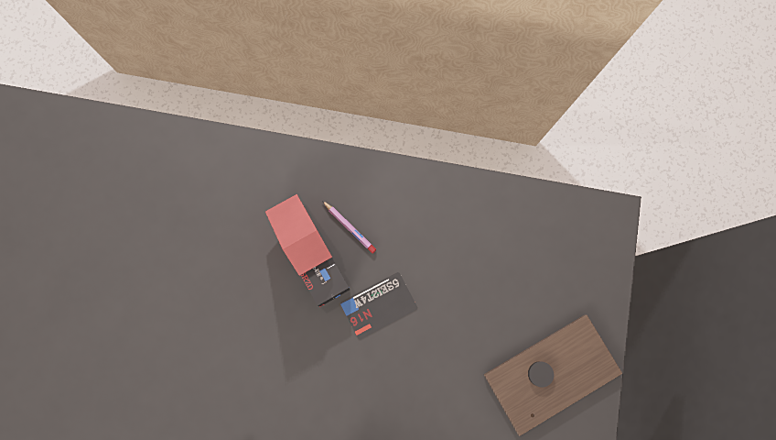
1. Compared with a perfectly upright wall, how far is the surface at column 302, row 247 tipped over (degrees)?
42°
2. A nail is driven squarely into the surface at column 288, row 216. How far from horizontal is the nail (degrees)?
48°
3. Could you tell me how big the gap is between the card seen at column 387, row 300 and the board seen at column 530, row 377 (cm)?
11.7 cm
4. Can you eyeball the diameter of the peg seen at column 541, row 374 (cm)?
3.1 cm
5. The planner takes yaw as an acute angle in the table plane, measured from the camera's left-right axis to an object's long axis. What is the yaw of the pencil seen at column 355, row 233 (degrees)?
44°
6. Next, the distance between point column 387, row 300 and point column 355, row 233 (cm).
9.6 cm
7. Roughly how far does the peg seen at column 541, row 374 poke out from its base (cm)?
0.7 cm
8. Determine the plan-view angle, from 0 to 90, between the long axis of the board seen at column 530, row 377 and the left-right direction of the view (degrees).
29°
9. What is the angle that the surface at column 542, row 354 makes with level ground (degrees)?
0°
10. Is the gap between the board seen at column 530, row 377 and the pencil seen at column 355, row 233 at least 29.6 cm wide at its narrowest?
no
